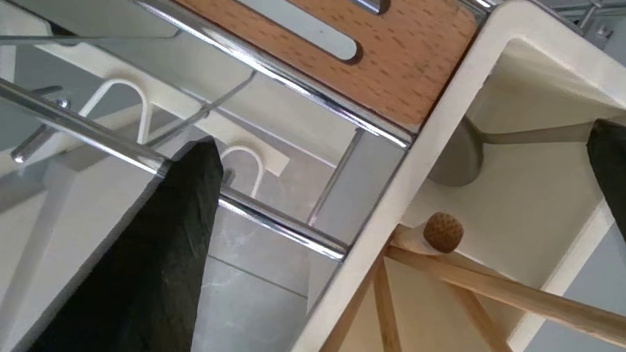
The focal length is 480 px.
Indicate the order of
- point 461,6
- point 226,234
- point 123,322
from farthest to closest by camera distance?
point 226,234 > point 461,6 > point 123,322

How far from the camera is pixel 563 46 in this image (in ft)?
0.512

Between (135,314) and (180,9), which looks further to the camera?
(180,9)

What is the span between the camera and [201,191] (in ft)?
0.357

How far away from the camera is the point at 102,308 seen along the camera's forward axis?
7.5 cm

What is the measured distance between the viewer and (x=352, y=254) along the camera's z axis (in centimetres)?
17.8

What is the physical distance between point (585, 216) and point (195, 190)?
16.3 cm

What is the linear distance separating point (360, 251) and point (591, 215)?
9.8 cm

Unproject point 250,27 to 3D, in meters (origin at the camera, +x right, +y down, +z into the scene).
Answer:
(-0.023, -0.054, 0.176)

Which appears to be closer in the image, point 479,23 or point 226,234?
point 479,23

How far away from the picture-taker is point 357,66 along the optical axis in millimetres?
176

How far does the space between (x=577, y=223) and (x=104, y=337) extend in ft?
0.609

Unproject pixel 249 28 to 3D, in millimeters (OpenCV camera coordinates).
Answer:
(-23, -53, 176)

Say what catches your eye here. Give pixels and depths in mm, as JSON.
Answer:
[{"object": "white caddy", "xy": [534, 75], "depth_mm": 184}]

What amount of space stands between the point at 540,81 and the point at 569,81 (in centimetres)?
1.8

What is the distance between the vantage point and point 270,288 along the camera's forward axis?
2.429 feet

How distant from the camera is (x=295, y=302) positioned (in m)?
0.755

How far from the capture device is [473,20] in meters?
0.168
